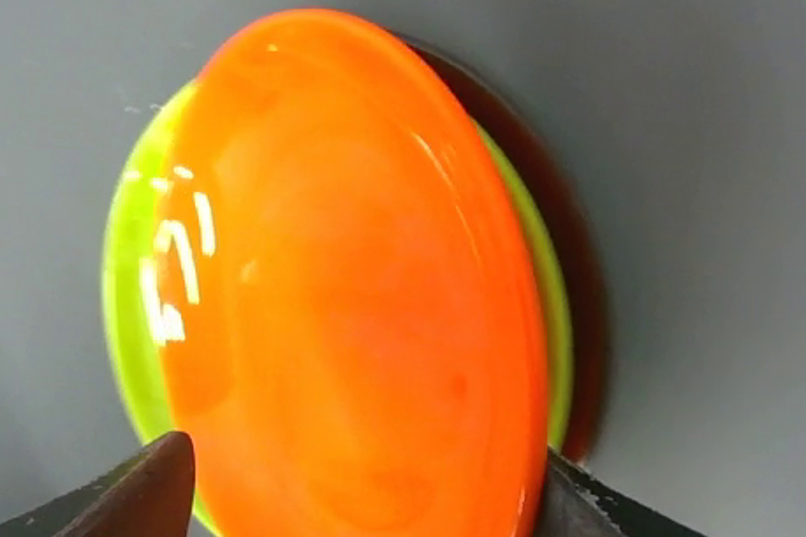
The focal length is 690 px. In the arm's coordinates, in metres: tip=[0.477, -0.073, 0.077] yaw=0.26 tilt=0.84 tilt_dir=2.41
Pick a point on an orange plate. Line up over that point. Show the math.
Orange plate: pixel (349, 330)
Going straight down, the gripper lands at: (406, 415)
Error right in the image ≈ -0.019 m
Error up in the image ≈ 0.019 m
Image right, in the arm's axes = (cos(yaw), sin(yaw)) = (cos(0.26), sin(0.26)) = (0.966, 0.257)
Image up, in the arm's axes = (-sin(yaw), cos(yaw)) = (-0.257, 0.966)
Move = error right × image right + error up × image up = -0.019 × (0.966, 0.257) + 0.019 × (-0.257, 0.966) = (-0.023, 0.013) m
Target = tip + move = (0.477, -0.073) + (-0.023, 0.013) = (0.454, -0.060) m
Length of the move = √((-0.023)² + 0.013²) = 0.026 m
Lined up before the move (within 0.02 m)? 0.026 ≥ 0.02, so no
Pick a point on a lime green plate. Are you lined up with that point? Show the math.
Lime green plate: pixel (138, 277)
Going straight down, the gripper lands at: (406, 415)
Error right in the image ≈ -0.098 m
Error up in the image ≈ 0.029 m
Image right, in the arm's axes = (cos(yaw), sin(yaw)) = (cos(0.26), sin(0.26)) = (0.966, 0.257)
Image up, in the arm's axes = (-sin(yaw), cos(yaw)) = (-0.257, 0.966)
Move = error right × image right + error up × image up = -0.098 × (0.966, 0.257) + 0.029 × (-0.257, 0.966) = (-0.102, 0.003) m
Target = tip + move = (0.477, -0.073) + (-0.102, 0.003) = (0.375, -0.070) m
Length of the move = √((-0.102)² + 0.003²) = 0.102 m
Lined up (within 0.02 m)? 0.102 ≥ 0.02, so no
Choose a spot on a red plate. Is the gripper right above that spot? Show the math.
Red plate: pixel (588, 301)
Going straight down, the gripper lands at: (406, 415)
Error right in the image ≈ 0.037 m
Error up in the image ≈ 0.029 m
Image right, in the arm's axes = (cos(yaw), sin(yaw)) = (cos(0.26), sin(0.26)) = (0.966, 0.257)
Image up, in the arm's axes = (-sin(yaw), cos(yaw)) = (-0.257, 0.966)
Move = error right × image right + error up × image up = 0.037 × (0.966, 0.257) + 0.029 × (-0.257, 0.966) = (0.028, 0.038) m
Target = tip + move = (0.477, -0.073) + (0.028, 0.038) = (0.505, -0.035) m
Length of the move = √(0.028² + 0.038²) = 0.047 m
Lined up (within 0.02 m)? 0.047 ≥ 0.02, so no
